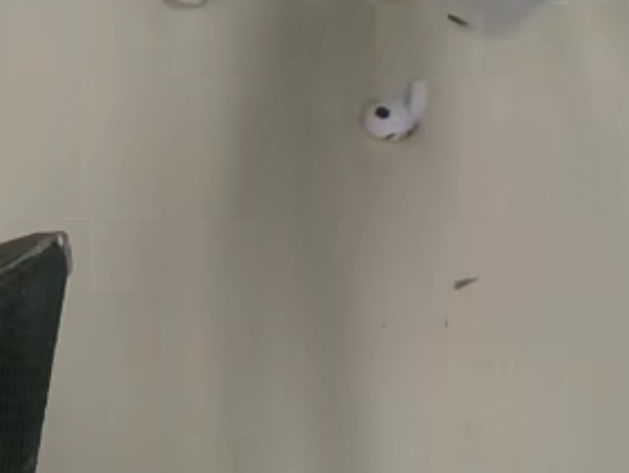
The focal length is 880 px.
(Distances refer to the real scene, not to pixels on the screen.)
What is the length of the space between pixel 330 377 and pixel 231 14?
13.5 cm

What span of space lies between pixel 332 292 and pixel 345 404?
0.032 meters

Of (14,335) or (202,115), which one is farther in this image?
(202,115)

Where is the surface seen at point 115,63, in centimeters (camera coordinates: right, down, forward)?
(-6.6, -5.7, 28.7)

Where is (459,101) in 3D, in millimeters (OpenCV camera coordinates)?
(46, -42, 277)

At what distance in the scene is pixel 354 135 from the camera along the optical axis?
27.0 centimetres

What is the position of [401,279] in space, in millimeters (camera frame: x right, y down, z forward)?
(24, 12, 245)

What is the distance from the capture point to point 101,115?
276mm

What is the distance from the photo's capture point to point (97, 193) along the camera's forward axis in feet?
0.854

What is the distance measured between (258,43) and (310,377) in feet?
0.388

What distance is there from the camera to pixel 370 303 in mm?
241

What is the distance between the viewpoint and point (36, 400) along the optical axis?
8.7 centimetres

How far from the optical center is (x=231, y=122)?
0.273 m

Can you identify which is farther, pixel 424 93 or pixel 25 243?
pixel 424 93

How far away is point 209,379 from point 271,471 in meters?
0.029

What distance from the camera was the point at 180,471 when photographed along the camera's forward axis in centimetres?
21.5

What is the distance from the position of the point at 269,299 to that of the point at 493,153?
0.082 metres

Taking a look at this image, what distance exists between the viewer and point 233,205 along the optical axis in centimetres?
25.7

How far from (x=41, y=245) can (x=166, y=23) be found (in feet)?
0.716

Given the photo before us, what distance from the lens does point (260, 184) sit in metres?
0.261

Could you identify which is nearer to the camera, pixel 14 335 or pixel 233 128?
pixel 14 335
